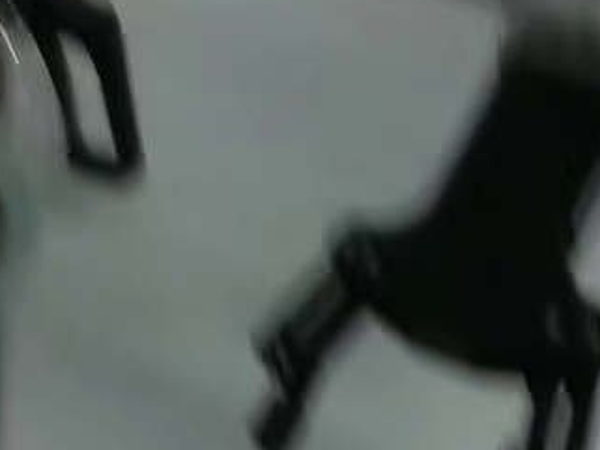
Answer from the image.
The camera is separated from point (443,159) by 0.731 m.
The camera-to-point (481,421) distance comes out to 0.561 m.
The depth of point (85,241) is 0.604 m.
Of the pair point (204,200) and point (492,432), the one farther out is point (204,200).
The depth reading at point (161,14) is 0.806 m.
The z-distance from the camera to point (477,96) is 0.798 m.
